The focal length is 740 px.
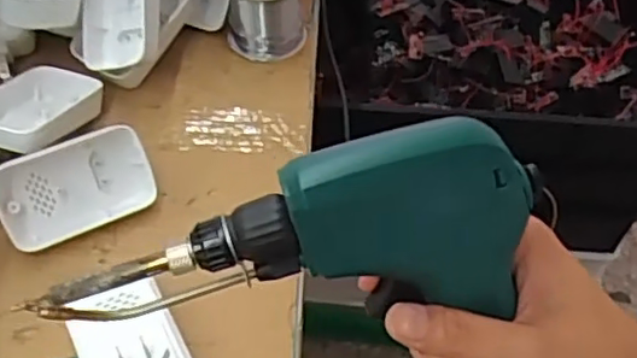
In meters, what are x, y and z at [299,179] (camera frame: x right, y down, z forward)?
(-0.006, 0.000, 0.257)

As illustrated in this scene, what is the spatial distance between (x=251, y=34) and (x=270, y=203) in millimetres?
348

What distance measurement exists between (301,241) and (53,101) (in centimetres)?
37.4

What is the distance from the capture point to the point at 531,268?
0.310m

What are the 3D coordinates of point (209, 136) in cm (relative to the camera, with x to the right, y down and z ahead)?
(-8.0, -3.1, 54.6)

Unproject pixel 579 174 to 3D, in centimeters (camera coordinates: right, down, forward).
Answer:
(33.7, -0.6, 94.6)

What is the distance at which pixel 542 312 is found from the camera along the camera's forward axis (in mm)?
300

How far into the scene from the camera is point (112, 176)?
0.502 m

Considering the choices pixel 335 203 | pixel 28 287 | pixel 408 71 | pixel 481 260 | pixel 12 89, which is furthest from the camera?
pixel 408 71

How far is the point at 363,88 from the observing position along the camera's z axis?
40.19 inches

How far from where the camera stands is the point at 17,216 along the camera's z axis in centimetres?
47.8

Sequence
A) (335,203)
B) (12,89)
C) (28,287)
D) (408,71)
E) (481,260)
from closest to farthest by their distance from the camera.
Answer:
(335,203)
(481,260)
(28,287)
(12,89)
(408,71)

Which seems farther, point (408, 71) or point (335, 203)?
point (408, 71)

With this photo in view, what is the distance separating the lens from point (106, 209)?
0.502 metres

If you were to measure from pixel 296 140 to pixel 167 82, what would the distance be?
118 millimetres

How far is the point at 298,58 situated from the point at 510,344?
376 mm

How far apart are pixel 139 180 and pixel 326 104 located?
0.404 metres

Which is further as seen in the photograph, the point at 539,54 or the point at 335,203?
the point at 539,54

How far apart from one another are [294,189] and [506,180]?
0.258 ft

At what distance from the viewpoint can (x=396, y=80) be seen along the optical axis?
3.326 ft

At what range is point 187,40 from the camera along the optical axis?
1.996ft

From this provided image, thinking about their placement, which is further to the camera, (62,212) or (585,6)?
(585,6)

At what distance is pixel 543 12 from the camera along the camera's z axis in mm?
995
